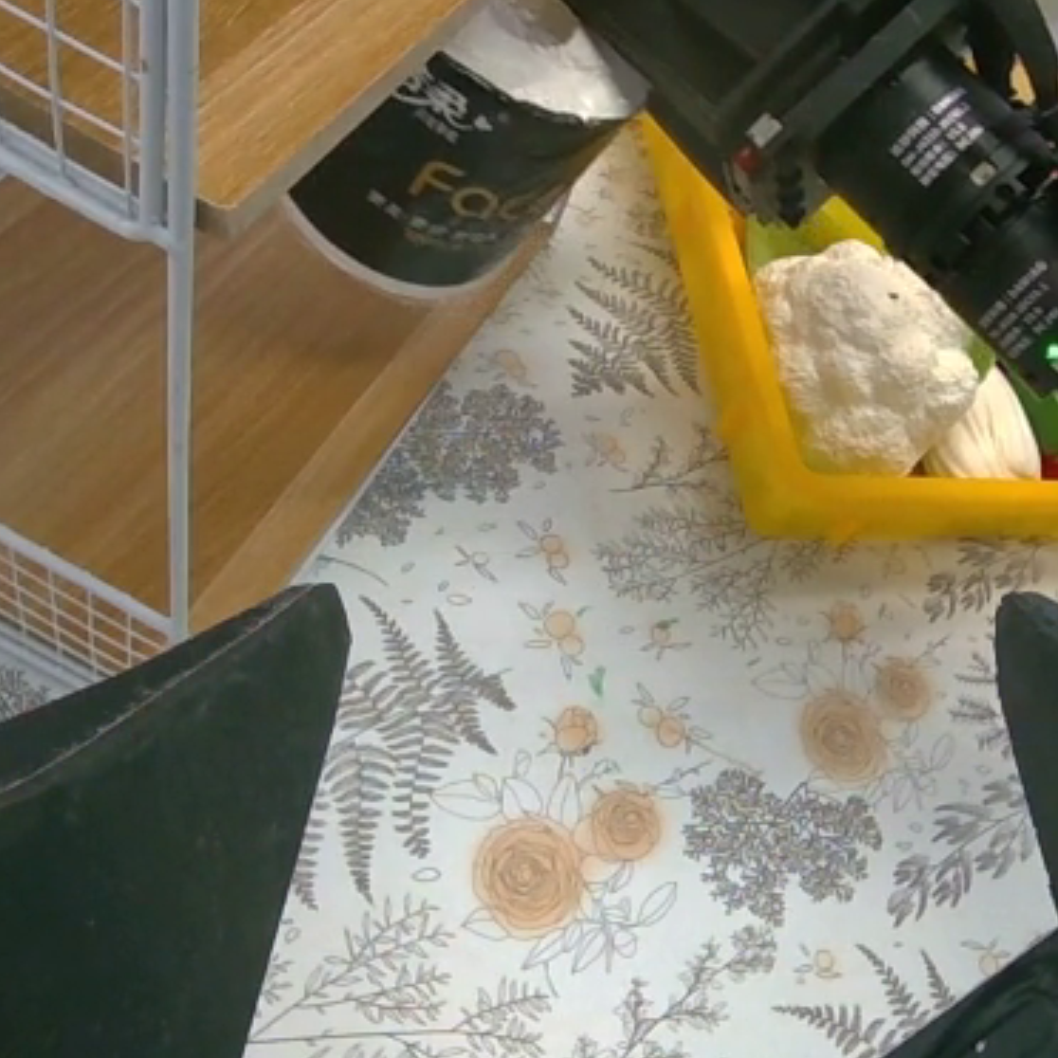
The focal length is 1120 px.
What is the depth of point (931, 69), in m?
0.333
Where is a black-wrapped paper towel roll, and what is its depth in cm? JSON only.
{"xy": [425, 200], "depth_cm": 35.5}
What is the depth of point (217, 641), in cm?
11.7
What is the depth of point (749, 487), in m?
0.494
